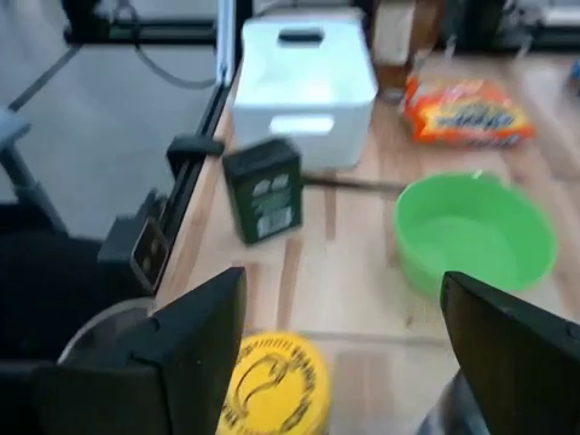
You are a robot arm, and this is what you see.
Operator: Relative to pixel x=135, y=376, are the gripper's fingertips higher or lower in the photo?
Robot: higher
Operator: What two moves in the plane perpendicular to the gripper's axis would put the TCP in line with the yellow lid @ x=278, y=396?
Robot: left 0.022m, down 0.058m
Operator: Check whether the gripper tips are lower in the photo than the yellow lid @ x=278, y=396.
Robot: no
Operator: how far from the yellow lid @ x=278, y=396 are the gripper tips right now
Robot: approximately 0.065m
